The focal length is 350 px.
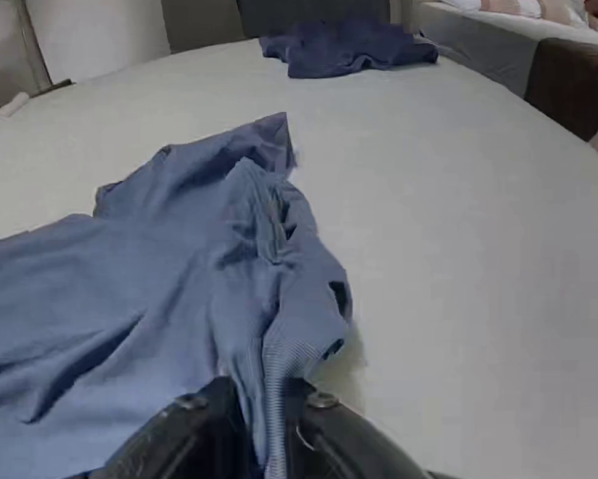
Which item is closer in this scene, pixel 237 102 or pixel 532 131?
pixel 532 131

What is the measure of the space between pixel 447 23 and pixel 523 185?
2.221 m

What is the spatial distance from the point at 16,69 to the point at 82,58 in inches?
20.62

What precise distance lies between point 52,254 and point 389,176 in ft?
1.061

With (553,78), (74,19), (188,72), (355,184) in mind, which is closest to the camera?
(355,184)

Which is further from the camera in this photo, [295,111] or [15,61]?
[15,61]

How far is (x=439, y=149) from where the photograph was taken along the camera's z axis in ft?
1.196

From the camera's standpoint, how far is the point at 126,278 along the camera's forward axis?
0.226m

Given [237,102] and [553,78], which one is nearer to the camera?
[237,102]

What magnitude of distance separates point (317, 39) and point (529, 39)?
123.8 centimetres

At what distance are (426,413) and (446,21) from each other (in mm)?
2474

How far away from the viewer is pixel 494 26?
1463mm

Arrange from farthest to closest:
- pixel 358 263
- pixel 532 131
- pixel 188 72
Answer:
pixel 188 72, pixel 532 131, pixel 358 263

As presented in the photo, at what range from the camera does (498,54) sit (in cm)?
149.9

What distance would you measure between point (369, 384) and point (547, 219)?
23.1cm

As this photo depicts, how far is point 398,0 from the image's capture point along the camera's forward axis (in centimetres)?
232.2

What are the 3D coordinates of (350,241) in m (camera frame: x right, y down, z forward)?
(0.039, 0.001, 0.266)

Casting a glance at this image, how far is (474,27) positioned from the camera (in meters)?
1.629

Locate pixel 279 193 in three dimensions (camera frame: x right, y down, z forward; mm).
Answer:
(-15, -37, 282)

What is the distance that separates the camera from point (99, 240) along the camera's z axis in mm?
263

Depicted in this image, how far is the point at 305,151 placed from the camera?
37.6 cm

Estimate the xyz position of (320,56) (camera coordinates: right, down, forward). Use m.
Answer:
(0.049, -0.361, 0.634)

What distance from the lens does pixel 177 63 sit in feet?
2.841
